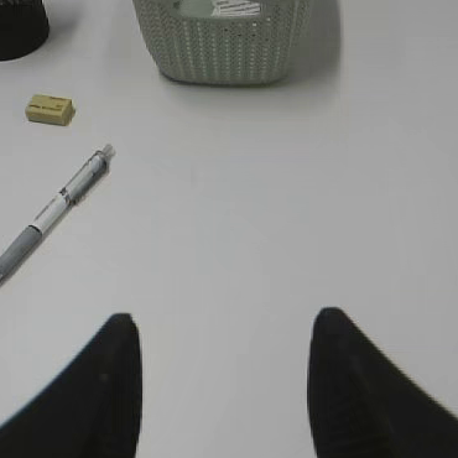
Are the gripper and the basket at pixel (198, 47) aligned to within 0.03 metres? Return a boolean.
True
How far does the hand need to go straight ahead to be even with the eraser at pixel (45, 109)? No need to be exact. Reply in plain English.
Looking down the gripper's axis, the fingertips are behind the eraser at pixel (45, 109) by 40 centimetres.
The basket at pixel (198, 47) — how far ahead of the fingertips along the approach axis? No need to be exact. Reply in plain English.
The gripper's remaining advance to be level with the basket at pixel (198, 47) is 41 centimetres.
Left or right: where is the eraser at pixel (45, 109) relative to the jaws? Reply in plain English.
To line up with the eraser at pixel (45, 109), the gripper must shift left.
